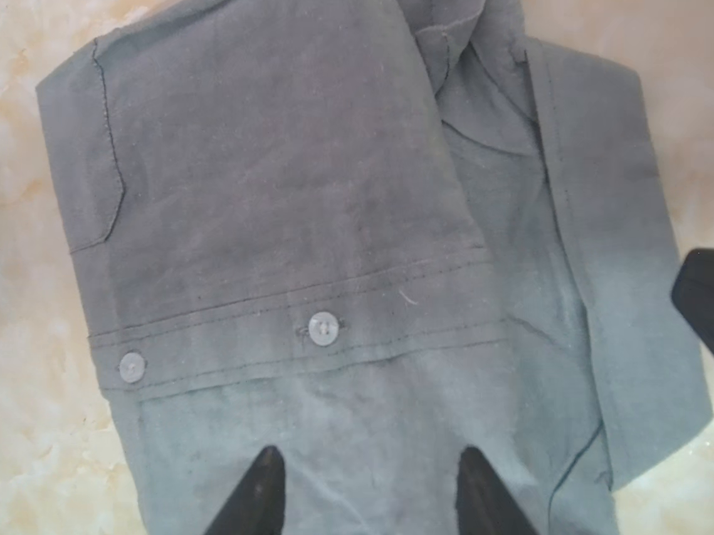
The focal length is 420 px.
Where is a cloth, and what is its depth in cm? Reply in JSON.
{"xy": [326, 142], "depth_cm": 15.2}
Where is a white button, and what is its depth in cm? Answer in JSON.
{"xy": [322, 324], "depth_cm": 15.5}
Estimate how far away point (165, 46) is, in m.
0.17
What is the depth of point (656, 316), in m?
0.16
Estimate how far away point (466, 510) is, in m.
0.08
